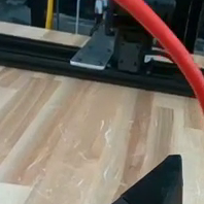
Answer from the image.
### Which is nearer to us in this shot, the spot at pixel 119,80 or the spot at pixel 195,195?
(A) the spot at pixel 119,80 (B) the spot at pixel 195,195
B

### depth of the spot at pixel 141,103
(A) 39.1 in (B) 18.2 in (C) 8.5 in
B

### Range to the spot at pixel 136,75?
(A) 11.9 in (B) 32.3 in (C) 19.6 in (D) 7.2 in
C

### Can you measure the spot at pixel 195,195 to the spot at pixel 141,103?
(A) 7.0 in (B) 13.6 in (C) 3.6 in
A

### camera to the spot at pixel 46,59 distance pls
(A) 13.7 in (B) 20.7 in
B

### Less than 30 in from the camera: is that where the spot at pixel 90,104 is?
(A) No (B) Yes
B

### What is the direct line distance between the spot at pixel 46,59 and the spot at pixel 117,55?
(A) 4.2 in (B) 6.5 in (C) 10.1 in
A

